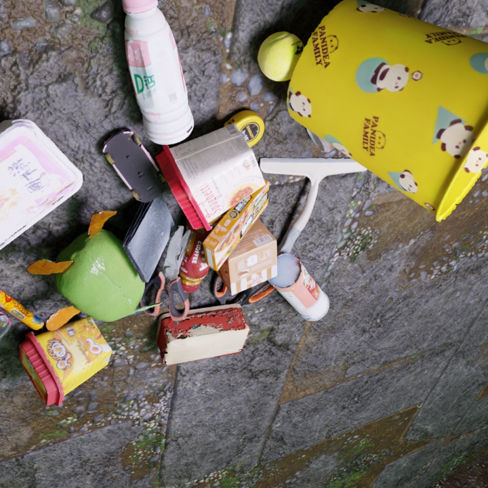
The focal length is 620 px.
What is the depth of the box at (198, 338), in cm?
118.3
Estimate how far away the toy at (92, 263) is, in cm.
95.9
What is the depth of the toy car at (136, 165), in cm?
88.4
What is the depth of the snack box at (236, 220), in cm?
100.8
